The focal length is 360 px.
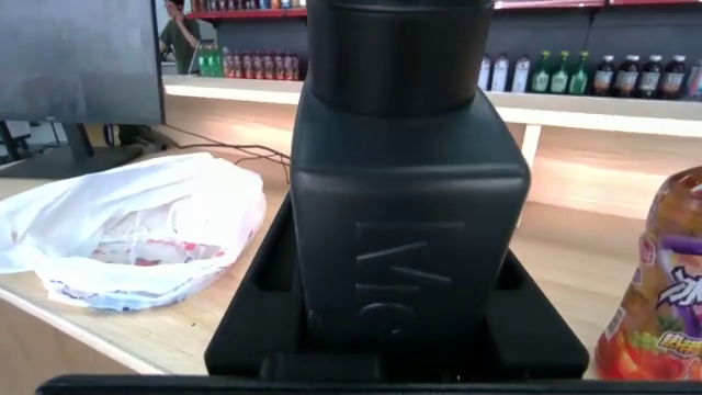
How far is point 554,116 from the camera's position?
0.466 m

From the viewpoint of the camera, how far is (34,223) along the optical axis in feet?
1.546

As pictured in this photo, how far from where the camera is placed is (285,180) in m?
0.727

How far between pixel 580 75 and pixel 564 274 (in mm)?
1548

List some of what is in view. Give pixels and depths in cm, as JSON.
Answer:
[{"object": "drink bottle", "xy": [658, 285], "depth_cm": 26.8}]

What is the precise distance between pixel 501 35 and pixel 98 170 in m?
2.061

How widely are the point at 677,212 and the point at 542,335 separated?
260 millimetres

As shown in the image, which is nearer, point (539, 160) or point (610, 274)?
point (610, 274)

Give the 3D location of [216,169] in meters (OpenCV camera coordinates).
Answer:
(-0.210, -0.045, 0.556)

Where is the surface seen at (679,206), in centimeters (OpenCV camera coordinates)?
(22.7, 0.6, 25.0)

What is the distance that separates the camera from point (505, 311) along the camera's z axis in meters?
0.077

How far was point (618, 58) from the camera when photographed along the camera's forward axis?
5.860 ft

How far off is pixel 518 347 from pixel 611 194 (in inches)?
24.22

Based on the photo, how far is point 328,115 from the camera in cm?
6.6

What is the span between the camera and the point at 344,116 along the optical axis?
65 millimetres

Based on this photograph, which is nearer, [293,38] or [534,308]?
[534,308]

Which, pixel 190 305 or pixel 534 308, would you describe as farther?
pixel 190 305

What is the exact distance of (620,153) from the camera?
530 mm
